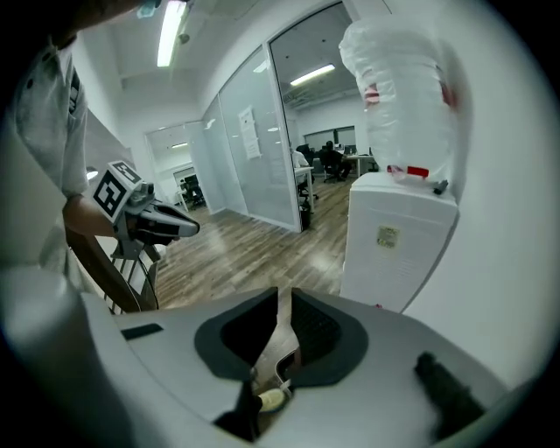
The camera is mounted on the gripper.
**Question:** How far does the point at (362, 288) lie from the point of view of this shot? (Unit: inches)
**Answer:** Somewhere near 17.5 inches.

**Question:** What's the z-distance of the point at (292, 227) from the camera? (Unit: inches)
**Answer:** I'd estimate 71.3 inches.

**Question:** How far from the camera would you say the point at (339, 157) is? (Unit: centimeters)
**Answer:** The depth is 340.5 centimeters.

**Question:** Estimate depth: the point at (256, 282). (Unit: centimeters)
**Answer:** Close to 113.0 centimeters.

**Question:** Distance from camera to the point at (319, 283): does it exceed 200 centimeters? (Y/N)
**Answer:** N.

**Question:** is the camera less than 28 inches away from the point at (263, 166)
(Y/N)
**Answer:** N.

